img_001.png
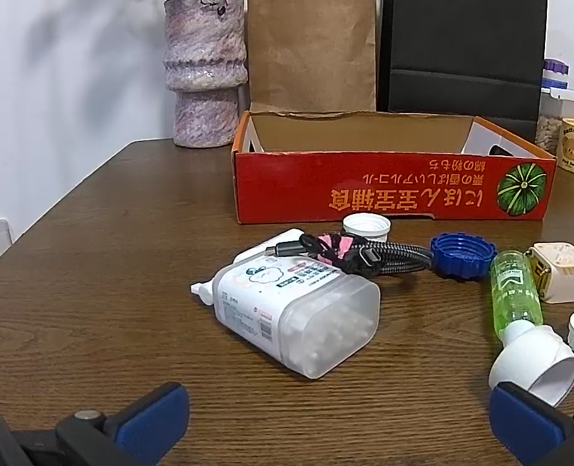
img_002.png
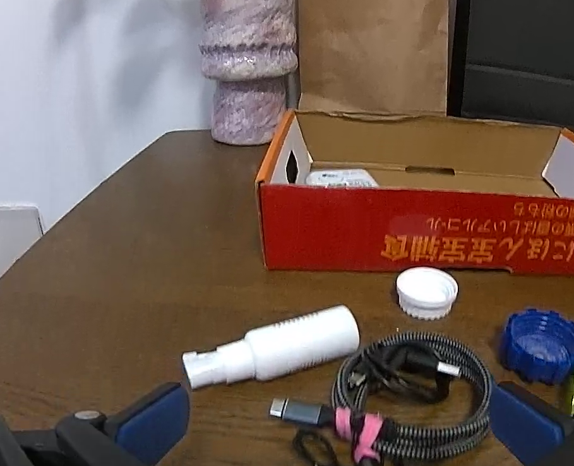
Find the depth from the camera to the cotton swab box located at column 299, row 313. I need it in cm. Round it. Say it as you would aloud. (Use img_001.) twenty-four centimetres
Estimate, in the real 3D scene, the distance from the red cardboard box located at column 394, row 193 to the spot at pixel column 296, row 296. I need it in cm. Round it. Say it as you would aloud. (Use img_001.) twenty-two centimetres
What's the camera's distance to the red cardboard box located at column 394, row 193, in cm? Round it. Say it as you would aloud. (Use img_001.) forty-three centimetres
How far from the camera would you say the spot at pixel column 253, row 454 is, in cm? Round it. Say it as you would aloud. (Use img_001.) twenty centimetres
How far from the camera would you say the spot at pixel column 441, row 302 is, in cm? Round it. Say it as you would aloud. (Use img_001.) thirty-one centimetres
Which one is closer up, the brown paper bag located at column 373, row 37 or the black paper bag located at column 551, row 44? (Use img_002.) the black paper bag
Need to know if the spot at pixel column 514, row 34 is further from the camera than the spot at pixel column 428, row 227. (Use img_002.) yes
